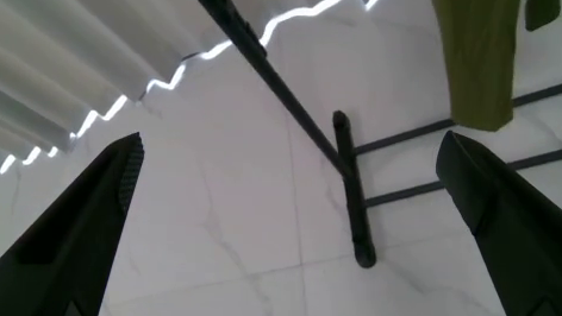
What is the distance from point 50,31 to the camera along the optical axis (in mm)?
1180

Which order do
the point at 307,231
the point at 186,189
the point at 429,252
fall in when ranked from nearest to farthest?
the point at 429,252, the point at 307,231, the point at 186,189

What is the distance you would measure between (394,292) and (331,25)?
2.684ft

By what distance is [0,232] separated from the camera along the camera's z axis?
1527mm

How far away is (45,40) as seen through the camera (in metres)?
1.233

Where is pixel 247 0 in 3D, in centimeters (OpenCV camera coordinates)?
(-11.1, -50.9, 124.4)

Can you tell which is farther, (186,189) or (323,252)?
(186,189)

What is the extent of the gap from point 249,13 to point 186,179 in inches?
22.97

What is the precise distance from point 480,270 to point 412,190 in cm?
20.2

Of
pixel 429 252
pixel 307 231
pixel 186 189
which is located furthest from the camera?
pixel 186 189

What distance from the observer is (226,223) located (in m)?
1.039

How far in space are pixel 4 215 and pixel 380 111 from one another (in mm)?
1581

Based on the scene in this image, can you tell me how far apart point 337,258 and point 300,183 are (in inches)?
8.48

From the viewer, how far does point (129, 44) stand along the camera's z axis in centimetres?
127.4

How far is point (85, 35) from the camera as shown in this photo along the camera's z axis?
1.237 m

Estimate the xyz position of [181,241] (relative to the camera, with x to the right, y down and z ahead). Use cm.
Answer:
(-28.1, 23.8, 108.1)

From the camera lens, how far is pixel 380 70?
3.464 feet

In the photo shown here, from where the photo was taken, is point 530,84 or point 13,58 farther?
point 13,58

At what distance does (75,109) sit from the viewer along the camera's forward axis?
1.508 m

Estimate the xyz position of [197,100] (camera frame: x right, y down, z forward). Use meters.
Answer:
(-0.294, -0.201, 1.341)

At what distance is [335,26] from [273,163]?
491mm

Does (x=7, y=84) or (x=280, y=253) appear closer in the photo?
(x=280, y=253)

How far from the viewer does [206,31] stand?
1.313 m
